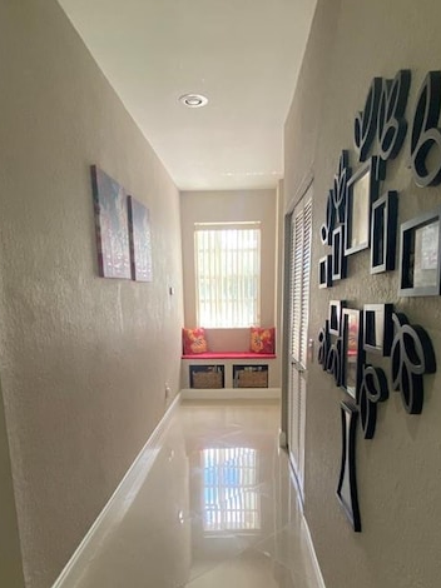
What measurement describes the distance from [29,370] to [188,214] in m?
4.61

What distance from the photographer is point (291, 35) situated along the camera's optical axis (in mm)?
2546

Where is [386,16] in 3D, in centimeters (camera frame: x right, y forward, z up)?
(42, 119, 67)

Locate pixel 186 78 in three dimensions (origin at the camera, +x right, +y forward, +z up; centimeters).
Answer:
(-22, 299, 134)

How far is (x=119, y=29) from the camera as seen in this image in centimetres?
248

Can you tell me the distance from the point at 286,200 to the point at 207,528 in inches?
105

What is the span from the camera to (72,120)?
7.64ft

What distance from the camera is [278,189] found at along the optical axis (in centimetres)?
564

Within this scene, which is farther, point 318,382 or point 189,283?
point 189,283

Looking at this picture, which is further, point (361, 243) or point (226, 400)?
point (226, 400)

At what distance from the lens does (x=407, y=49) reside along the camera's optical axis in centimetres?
102

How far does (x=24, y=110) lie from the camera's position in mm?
1825

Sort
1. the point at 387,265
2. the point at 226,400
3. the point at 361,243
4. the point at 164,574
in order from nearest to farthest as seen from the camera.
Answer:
the point at 387,265, the point at 361,243, the point at 164,574, the point at 226,400

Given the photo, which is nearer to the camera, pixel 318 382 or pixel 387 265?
pixel 387 265

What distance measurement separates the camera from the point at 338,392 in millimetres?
1556

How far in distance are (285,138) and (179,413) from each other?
319 centimetres

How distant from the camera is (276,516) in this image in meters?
2.33

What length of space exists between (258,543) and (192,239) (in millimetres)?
4551

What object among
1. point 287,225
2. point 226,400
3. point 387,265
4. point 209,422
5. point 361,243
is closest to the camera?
point 387,265

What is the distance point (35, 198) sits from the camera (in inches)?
72.6

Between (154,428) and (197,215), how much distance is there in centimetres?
325

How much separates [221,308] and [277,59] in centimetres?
362

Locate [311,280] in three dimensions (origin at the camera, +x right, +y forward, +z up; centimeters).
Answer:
(56, 250, 4)
